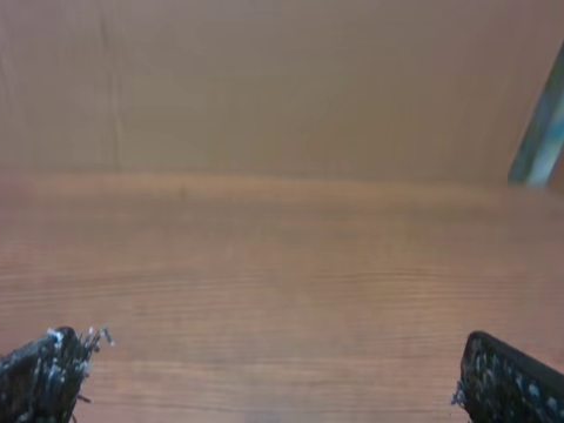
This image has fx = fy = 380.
[INFO] depth reading for the surface at (139, 205): 0.518 m
[INFO] more distant: the surface at (447, 106) or the surface at (503, 314): the surface at (447, 106)
[INFO] estimated 3D distance, the surface at (309, 197) to the surface at (139, 205): 0.243 m
[INFO] farther one between the surface at (241, 249) and the surface at (309, 197): the surface at (309, 197)
